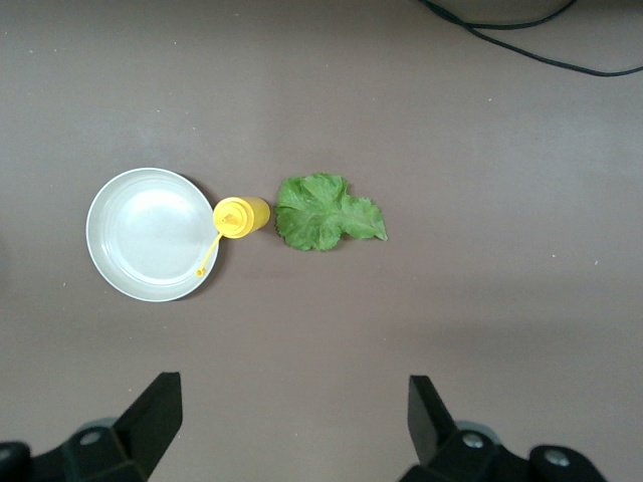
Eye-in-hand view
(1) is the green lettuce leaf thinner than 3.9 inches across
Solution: no
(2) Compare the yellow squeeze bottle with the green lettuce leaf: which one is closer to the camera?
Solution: the yellow squeeze bottle
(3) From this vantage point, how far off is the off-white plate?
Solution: approximately 23.0 inches
